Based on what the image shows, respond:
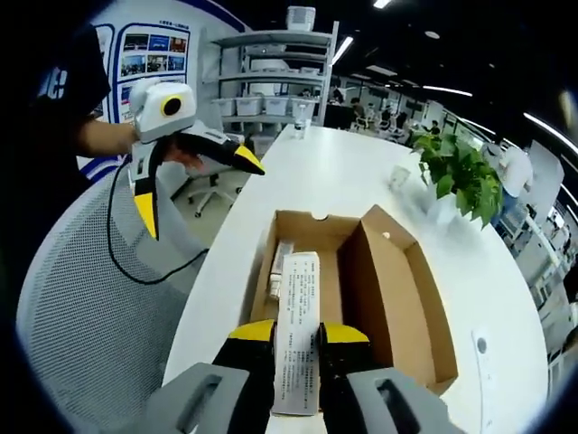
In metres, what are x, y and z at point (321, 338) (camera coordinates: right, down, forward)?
(0.014, 0.063, 0.100)

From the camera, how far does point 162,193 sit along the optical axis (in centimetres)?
26.1

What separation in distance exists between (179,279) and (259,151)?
7.761 feet

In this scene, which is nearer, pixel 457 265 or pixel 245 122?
pixel 457 265

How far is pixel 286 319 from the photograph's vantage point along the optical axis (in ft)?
0.36

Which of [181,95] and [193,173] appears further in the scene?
[193,173]

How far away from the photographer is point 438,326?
0.755 feet

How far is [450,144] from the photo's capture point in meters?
0.35

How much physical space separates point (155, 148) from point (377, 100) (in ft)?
20.23

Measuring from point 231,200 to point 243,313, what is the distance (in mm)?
1559

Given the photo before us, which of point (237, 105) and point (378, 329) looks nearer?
point (378, 329)

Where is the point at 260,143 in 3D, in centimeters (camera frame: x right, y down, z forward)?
(-47.7, -115.9, 226.5)

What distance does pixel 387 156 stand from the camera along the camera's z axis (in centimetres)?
101.0

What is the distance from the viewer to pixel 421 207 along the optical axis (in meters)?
0.59

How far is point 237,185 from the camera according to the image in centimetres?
193.4

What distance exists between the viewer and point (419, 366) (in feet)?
0.56

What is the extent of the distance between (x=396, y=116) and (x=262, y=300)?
245.54 inches

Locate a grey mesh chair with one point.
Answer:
(81, 307)
